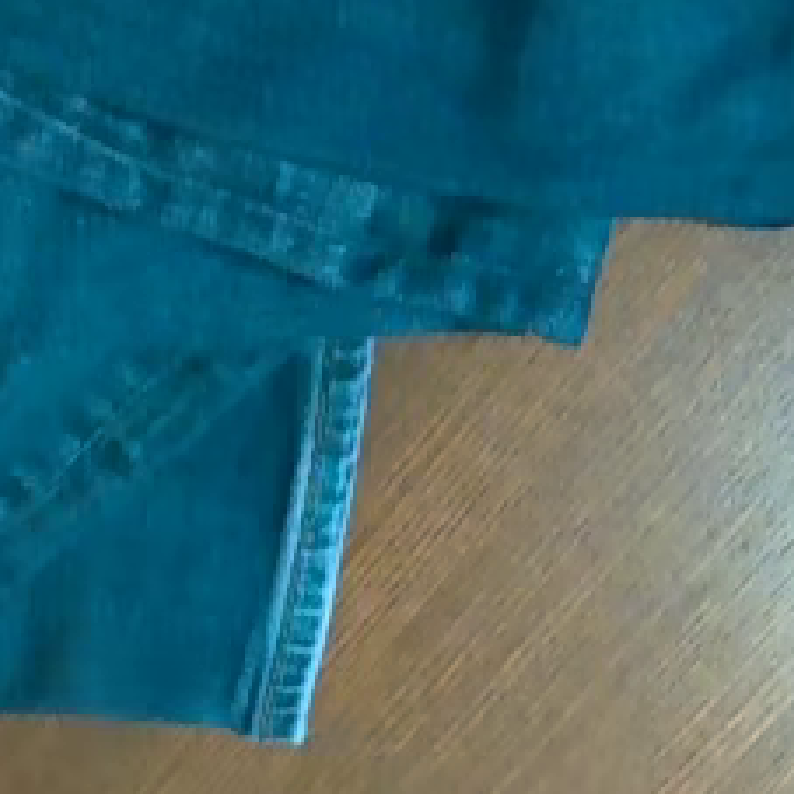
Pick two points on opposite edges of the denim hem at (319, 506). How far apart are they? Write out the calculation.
Real size ≈ 10.3 cm
Edge pixels: (268, 740), (356, 343)
Size in pixels = √((356 - 268)² + (740 - 343)²) = 407 px
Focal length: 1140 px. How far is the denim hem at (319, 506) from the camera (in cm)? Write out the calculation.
Depth = focal length × real size / size in pixels = 1140 × 10.3 / 407 = 28.9 cm
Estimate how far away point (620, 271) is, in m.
0.282
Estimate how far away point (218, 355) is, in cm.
27.3
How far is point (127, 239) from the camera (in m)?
0.242
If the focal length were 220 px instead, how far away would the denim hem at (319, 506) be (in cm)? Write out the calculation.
Depth = focal length × real size / size in pixels = 220 × 10.3 / 407 = 5.6 cm
